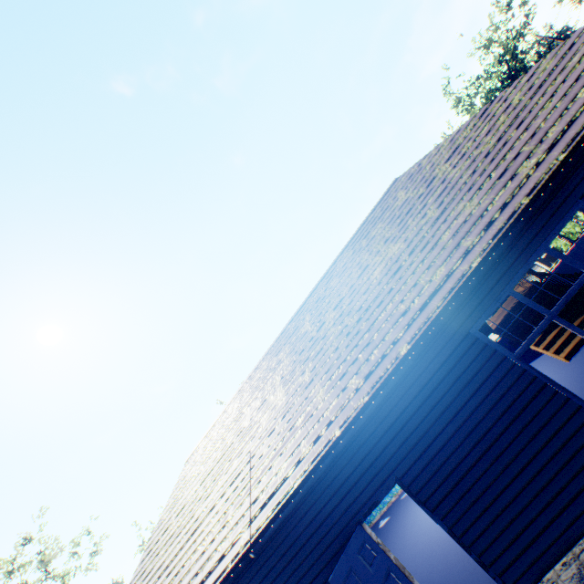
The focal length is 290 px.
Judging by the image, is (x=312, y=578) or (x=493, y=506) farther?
(x=312, y=578)

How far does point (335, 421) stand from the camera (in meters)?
6.03

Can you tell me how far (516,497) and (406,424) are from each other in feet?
6.06

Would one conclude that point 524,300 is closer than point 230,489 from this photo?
Yes

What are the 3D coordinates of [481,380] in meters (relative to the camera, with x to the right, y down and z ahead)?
(3.34, 1.57, 5.16)

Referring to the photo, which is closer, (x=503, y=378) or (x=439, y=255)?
(x=503, y=378)

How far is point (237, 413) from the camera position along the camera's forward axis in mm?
11125

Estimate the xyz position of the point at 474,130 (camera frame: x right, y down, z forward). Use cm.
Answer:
(522, -465, 838)

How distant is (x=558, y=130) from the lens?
5.47 m

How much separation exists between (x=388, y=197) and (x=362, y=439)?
8674mm

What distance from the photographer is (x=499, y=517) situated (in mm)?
4750

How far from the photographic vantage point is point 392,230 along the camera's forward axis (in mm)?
9039

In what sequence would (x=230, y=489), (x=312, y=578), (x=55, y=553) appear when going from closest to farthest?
(x=312, y=578) → (x=230, y=489) → (x=55, y=553)

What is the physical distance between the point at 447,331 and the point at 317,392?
339cm

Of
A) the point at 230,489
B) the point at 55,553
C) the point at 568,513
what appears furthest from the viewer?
the point at 55,553

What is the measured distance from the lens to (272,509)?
608cm

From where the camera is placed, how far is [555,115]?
581 cm

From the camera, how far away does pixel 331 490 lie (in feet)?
19.1

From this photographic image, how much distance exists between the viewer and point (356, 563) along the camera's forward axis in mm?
4980

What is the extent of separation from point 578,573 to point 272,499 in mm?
4943

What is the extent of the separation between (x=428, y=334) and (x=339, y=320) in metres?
3.45

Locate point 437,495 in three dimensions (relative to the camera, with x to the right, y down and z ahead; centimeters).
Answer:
(256, 358, 513)

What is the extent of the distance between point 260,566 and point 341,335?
17.4 ft
